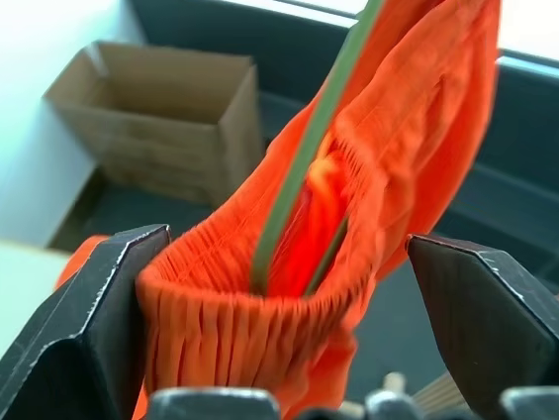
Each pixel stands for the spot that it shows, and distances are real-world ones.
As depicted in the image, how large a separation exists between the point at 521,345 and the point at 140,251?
0.232ft

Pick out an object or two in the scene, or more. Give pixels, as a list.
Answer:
- thin olive wire hanger [315,127]

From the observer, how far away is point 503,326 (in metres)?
0.07

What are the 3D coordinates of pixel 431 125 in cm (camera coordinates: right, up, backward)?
(4.6, 2.5, -11.9)

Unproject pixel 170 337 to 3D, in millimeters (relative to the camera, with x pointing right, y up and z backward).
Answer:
(-19, -23, -67)

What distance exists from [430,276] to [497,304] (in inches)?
0.88

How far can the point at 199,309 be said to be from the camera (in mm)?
65

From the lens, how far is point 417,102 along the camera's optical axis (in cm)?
10.3

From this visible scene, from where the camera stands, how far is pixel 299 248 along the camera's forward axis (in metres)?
0.09

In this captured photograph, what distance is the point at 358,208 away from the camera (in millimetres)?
88

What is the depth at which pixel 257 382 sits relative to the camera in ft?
0.23

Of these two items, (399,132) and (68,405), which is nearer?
(68,405)

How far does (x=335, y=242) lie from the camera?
0.08 m

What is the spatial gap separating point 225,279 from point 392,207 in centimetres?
4.5

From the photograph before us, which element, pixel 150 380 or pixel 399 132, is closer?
pixel 150 380

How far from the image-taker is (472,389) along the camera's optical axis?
0.255 feet

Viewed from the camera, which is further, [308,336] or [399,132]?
[399,132]
